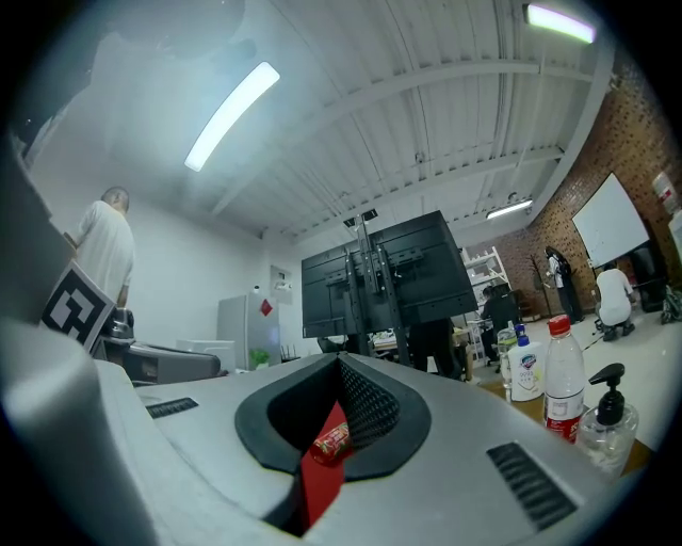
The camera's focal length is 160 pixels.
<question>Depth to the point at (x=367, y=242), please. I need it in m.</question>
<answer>1.13</answer>
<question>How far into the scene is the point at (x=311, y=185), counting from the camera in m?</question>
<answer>2.26</answer>
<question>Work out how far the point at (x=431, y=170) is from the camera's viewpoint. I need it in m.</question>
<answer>2.14</answer>
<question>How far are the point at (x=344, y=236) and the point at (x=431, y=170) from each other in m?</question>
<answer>2.17</answer>
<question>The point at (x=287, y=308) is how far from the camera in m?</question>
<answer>2.70</answer>
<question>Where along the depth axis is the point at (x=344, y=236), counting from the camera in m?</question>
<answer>3.62</answer>
